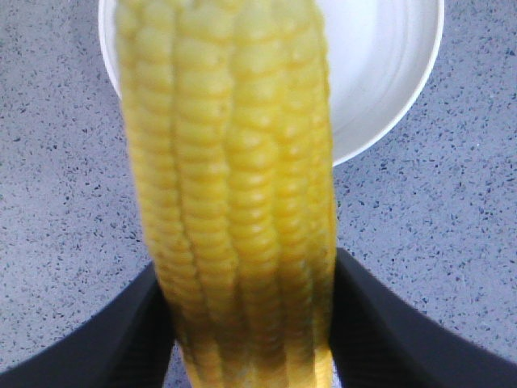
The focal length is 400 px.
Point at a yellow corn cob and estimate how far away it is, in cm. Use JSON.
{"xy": [224, 88], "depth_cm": 7.0}
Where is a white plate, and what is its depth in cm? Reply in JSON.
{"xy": [383, 40], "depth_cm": 24.1}
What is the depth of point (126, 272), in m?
0.253
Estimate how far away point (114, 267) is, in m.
0.254
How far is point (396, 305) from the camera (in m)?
0.083
